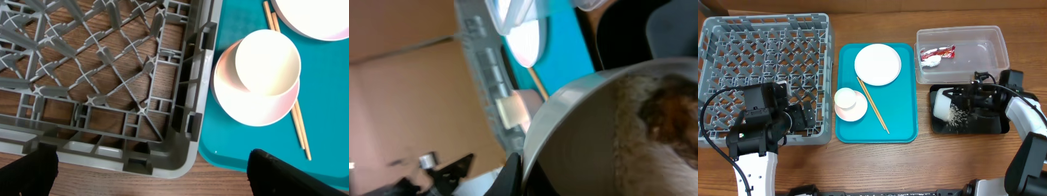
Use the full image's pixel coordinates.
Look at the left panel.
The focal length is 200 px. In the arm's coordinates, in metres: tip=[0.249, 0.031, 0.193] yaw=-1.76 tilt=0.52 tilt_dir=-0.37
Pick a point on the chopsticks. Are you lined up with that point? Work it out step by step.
Chopsticks: pixel (297, 122)
Going straight down, the gripper lands at: (138, 116)
Offset right in the image ≈ 0.250 m
Offset up in the image ≈ -0.009 m
Image right, in the arm's axes = (cos(yaw), sin(yaw)) = (cos(-1.76), sin(-1.76)) = (-0.188, -0.982)
Image up, in the arm's axes = (-sin(yaw), cos(yaw)) = (0.982, -0.188)
Move = offset right × image right + offset up × image up = 0.250 × (-0.188, -0.982) + (-0.009) × (0.982, -0.188) = (-0.056, -0.244) m
Goal = tip + move = (0.249, 0.031) + (-0.056, -0.244) = (0.193, -0.213) m
Distance to move = √((-0.056)² + (-0.244)²) = 0.250 m
Lined up (within 0.02 m)? 0.250 ≥ 0.02, so no
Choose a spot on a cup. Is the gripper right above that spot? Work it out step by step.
Cup: pixel (266, 61)
Going straight down, the gripper lands at: (138, 116)
Offset right in the image ≈ 0.142 m
Offset up in the image ≈ 0.071 m
Image right, in the arm's axes = (cos(yaw), sin(yaw)) = (cos(-1.76), sin(-1.76)) = (-0.188, -0.982)
Image up, in the arm's axes = (-sin(yaw), cos(yaw)) = (0.982, -0.188)
Move = offset right × image right + offset up × image up = 0.142 × (-0.188, -0.982) + 0.071 × (0.982, -0.188) = (0.043, -0.153) m
Goal = tip + move = (0.249, 0.031) + (0.043, -0.153) = (0.292, -0.122) m
Distance to move = √(0.043² + (-0.153)²) = 0.159 m
Lined up (within 0.02 m)? 0.159 ≥ 0.02, so no
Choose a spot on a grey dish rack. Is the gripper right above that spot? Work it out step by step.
Grey dish rack: pixel (110, 67)
Going straight down, the gripper lands at: (138, 116)
Offset right in the image ≈ -0.042 m
Offset up in the image ≈ 0.070 m
Image right, in the arm's axes = (cos(yaw), sin(yaw)) = (cos(-1.76), sin(-1.76)) = (-0.188, -0.982)
Image up, in the arm's axes = (-sin(yaw), cos(yaw)) = (0.982, -0.188)
Move = offset right × image right + offset up × image up = -0.042 × (-0.188, -0.982) + 0.070 × (0.982, -0.188) = (0.077, 0.028) m
Goal = tip + move = (0.249, 0.031) + (0.077, 0.028) = (0.326, 0.059) m
Distance to move = √(0.077² + 0.028²) = 0.082 m
Lined up (within 0.02 m)? 0.082 ≥ 0.02, so no
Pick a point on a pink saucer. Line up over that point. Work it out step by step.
Pink saucer: pixel (251, 113)
Going straight down, the gripper lands at: (138, 116)
Offset right in the image ≈ 0.151 m
Offset up in the image ≈ 0.008 m
Image right, in the arm's axes = (cos(yaw), sin(yaw)) = (cos(-1.76), sin(-1.76)) = (-0.188, -0.982)
Image up, in the arm's axes = (-sin(yaw), cos(yaw)) = (0.982, -0.188)
Move = offset right × image right + offset up × image up = 0.151 × (-0.188, -0.982) + 0.008 × (0.982, -0.188) = (-0.021, -0.150) m
Goal = tip + move = (0.249, 0.031) + (-0.021, -0.150) = (0.228, -0.119) m
Distance to move = √((-0.021)² + (-0.150)²) = 0.151 m
Lined up to begin with (within 0.02 m)? 0.151 ≥ 0.02, so no
